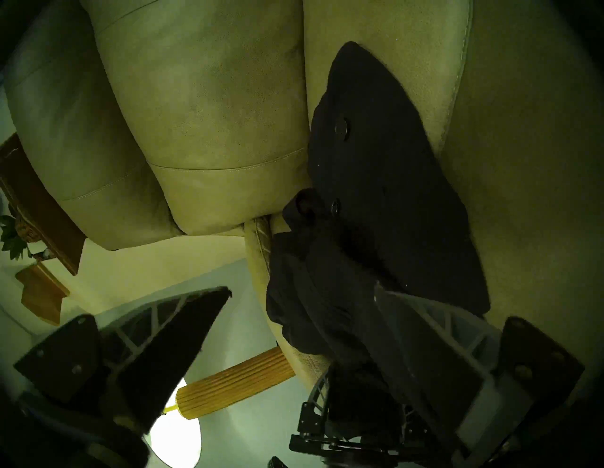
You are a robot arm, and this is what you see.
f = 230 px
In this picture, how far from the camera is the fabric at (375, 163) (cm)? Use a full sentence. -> The depth of the fabric at (375, 163) is 19.4 cm.
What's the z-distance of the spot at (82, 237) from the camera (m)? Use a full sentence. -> From where the picture was taken, the spot at (82, 237) is about 0.954 m away.
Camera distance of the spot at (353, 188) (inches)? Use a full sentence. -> In camera coordinates, the spot at (353, 188) has a depth of 9.1 in.
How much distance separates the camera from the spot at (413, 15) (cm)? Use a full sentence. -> The distance between the lens and the spot at (413, 15) is 13.3 cm.
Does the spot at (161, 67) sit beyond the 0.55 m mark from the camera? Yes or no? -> no
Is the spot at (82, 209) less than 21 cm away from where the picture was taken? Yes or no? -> no
